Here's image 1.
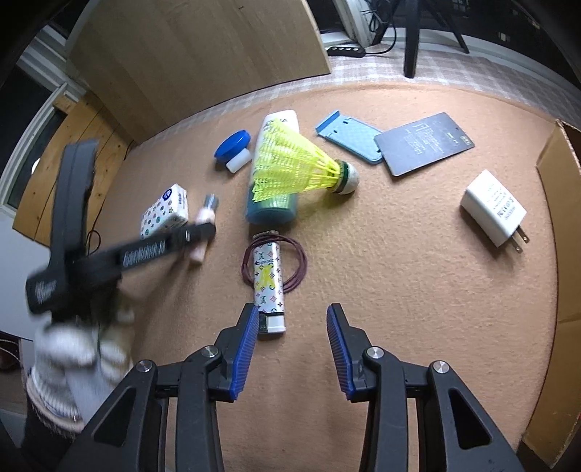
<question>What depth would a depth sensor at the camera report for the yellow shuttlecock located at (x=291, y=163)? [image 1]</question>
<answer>12.7 cm</answer>
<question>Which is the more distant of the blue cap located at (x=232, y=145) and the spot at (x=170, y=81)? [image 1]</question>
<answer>The spot at (x=170, y=81)</answer>
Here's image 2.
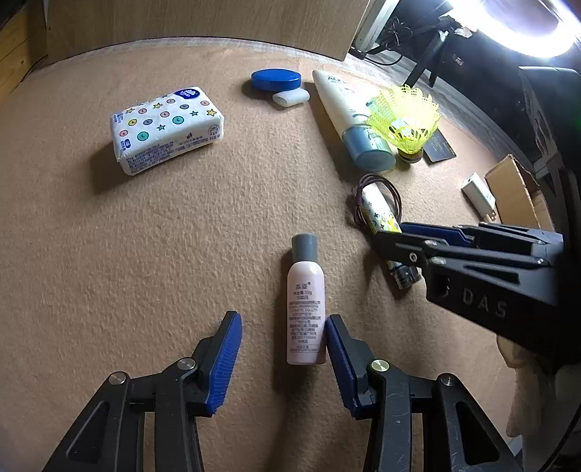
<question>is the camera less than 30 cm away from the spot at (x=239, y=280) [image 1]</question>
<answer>Yep</answer>
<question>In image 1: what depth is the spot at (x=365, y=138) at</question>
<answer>17.6 cm</answer>
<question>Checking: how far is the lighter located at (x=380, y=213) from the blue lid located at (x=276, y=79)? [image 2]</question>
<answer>15.1 cm</answer>
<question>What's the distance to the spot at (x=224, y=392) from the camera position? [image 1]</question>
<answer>5.8 cm</answer>
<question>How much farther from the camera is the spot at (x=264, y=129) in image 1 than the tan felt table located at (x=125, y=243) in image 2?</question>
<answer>8.8 cm</answer>
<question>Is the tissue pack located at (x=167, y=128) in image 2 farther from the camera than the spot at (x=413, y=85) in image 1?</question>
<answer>Nope</answer>
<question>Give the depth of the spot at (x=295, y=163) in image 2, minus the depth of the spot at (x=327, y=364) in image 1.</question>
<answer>3.5 cm</answer>
